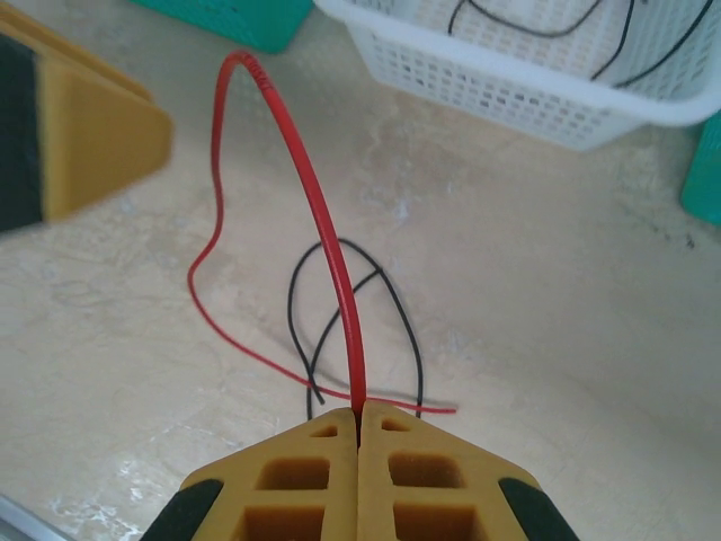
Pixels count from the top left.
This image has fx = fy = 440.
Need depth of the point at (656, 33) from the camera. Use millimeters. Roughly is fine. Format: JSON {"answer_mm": 342}
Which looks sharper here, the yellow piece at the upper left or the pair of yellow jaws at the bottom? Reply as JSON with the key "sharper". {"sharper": "the pair of yellow jaws at the bottom"}
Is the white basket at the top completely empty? No, there are dark cables inside it.
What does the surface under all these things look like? It is a pale beige, mottled surface with a stone-like look.
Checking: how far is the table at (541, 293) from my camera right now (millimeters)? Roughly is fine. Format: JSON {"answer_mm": 323}
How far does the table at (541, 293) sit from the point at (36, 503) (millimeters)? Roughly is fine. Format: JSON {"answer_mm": 377}
